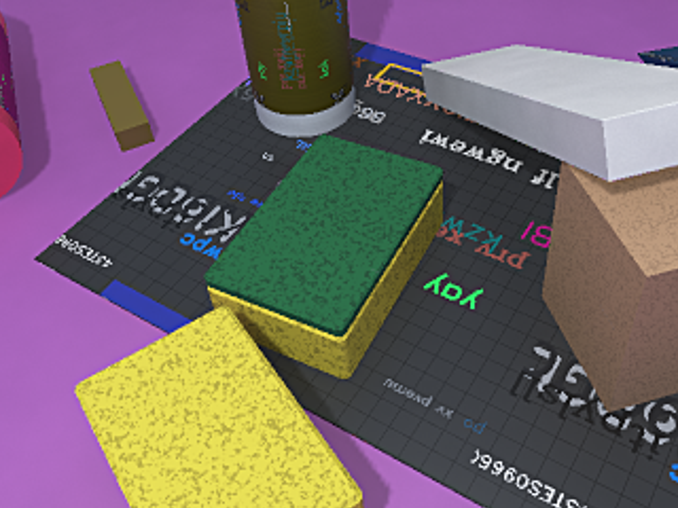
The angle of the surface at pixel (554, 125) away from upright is 0 deg.
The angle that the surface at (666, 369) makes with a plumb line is 0 deg.
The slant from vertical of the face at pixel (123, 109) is 90 deg.
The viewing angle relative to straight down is 42 deg.
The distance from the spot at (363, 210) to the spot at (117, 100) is 18.6 cm.
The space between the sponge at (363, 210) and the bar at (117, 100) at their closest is 10.7 cm.
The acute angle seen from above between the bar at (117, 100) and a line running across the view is 65 deg.
